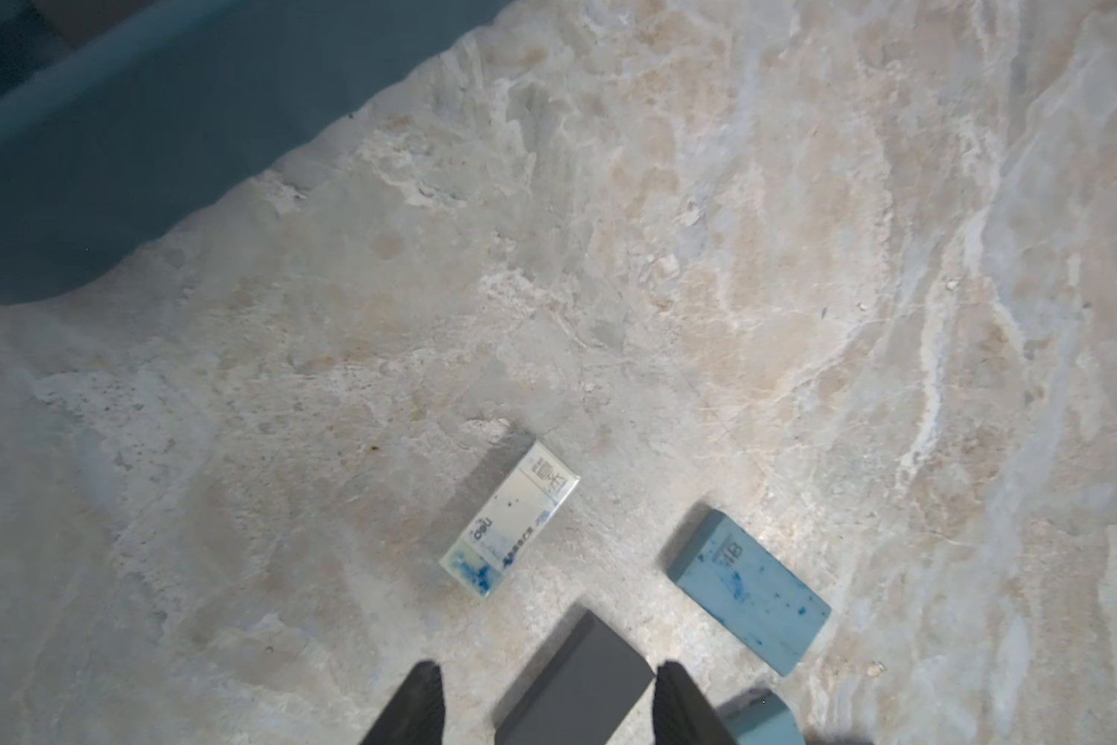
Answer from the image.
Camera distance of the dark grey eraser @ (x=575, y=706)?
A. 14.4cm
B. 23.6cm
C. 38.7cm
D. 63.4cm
A
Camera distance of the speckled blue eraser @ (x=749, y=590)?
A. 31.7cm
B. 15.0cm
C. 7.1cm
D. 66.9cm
B
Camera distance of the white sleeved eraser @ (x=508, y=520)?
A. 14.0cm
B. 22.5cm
A
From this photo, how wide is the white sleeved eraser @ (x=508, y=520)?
1.6cm
